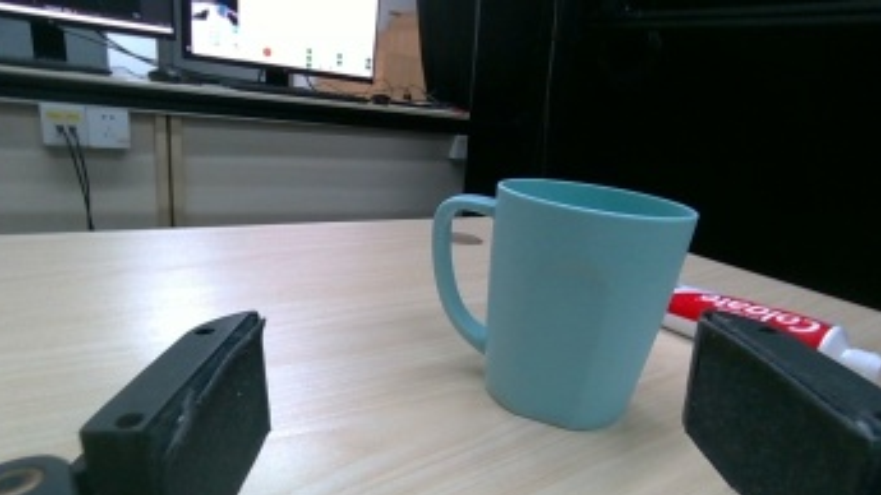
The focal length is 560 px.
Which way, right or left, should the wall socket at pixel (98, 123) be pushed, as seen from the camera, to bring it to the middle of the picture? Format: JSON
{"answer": "right"}

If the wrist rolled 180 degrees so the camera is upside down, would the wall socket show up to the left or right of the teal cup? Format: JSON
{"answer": "right"}

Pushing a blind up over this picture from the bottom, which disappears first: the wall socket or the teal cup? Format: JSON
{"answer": "the teal cup"}

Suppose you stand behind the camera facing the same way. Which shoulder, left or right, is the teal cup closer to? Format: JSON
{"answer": "right"}

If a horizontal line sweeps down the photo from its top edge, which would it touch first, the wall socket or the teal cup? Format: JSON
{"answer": "the wall socket"}

